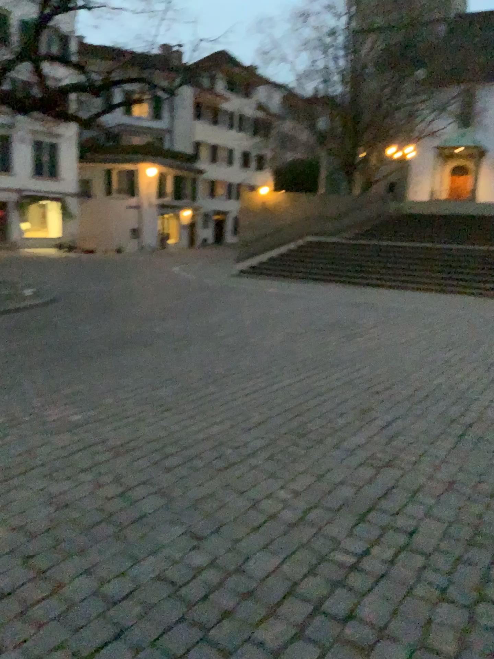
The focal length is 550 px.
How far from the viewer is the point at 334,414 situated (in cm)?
436

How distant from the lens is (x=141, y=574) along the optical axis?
2189 millimetres

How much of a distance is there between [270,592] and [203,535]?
0.48 meters

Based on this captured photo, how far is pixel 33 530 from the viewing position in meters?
2.49

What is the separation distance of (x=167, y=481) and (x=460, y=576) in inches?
60.7

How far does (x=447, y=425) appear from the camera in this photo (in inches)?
165

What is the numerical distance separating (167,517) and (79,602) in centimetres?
68

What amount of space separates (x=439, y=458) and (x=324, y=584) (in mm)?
1647

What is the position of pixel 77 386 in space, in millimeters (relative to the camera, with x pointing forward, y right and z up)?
(4867, -1494, -565)

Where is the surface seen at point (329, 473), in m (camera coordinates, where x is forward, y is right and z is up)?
(3.22, 0.49, -0.89)

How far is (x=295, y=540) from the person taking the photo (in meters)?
2.47

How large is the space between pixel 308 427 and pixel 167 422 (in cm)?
104

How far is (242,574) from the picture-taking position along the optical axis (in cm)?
221

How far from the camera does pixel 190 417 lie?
4188mm

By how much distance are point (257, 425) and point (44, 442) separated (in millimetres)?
1480

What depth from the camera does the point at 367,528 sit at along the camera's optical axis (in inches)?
103

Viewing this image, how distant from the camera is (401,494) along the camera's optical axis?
299 cm

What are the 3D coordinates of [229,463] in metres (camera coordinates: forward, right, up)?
(3.33, -0.10, -0.85)
